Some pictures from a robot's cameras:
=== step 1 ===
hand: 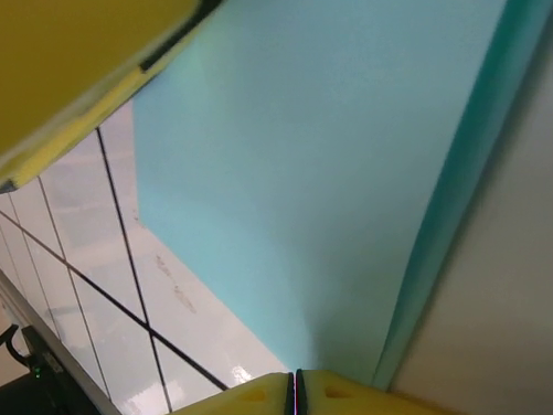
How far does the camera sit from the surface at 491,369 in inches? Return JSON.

{"estimate_in": 2.4}

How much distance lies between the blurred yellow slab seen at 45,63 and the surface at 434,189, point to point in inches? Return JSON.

{"estimate_in": 1.9}

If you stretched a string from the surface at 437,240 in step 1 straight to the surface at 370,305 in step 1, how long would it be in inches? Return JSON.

{"estimate_in": 0.8}

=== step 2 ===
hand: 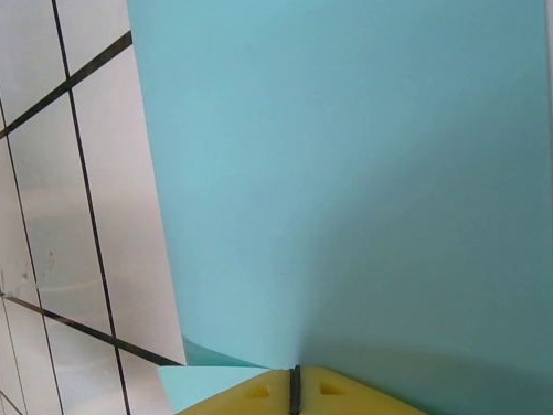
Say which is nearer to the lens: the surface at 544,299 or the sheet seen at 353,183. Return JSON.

{"estimate": "surface at 544,299"}

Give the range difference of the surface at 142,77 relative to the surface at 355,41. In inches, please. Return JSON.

{"estimate_in": 2.0}

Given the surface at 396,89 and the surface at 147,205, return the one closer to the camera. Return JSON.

{"estimate": "surface at 396,89"}

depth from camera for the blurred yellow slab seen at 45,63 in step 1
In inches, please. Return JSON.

{"estimate_in": 1.6}

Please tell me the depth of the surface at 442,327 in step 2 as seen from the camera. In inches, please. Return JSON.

{"estimate_in": 2.7}

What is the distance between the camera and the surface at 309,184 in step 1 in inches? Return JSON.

{"estimate_in": 3.1}

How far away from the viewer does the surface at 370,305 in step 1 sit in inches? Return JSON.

{"estimate_in": 3.0}

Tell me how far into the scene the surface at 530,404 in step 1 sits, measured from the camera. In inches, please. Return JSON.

{"estimate_in": 2.3}

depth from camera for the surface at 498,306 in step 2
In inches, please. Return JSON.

{"estimate_in": 2.4}

